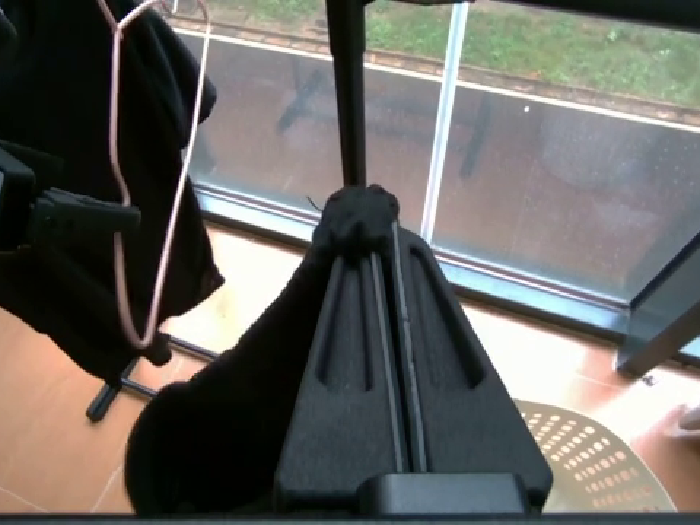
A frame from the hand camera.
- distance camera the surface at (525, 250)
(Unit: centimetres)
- 127.4 centimetres
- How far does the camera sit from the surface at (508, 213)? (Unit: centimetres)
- 119.7 centimetres
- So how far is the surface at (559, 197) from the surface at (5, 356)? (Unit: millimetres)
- 1627 millimetres
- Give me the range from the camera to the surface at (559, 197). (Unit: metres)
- 1.078 metres
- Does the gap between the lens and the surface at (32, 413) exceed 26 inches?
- yep
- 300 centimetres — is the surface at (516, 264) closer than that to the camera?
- yep
